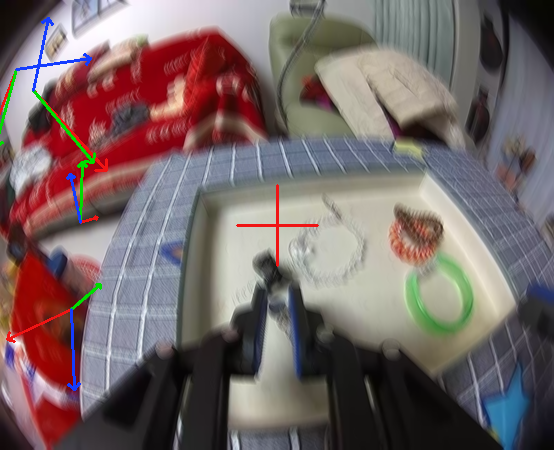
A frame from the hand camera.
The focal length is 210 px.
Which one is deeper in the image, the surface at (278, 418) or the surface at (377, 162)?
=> It's the surface at (377, 162).
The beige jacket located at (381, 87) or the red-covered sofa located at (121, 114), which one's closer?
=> The nearer one is the beige jacket.
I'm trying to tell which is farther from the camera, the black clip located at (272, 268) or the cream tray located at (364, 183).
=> The cream tray is more distant.
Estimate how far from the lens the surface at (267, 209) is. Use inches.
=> The depth is 9.0 in.
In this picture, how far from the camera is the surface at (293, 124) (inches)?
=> About 24.8 in from the camera.
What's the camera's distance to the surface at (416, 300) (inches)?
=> Estimated at 5.4 in.
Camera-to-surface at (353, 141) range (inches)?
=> Somewhere near 13.6 in.
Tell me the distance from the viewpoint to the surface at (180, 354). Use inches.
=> Its depth is about 2.8 in.
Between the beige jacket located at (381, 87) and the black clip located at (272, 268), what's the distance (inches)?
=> Straight line: 25.5 in.
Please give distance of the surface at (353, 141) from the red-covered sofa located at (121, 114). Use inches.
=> roughly 49.0 in
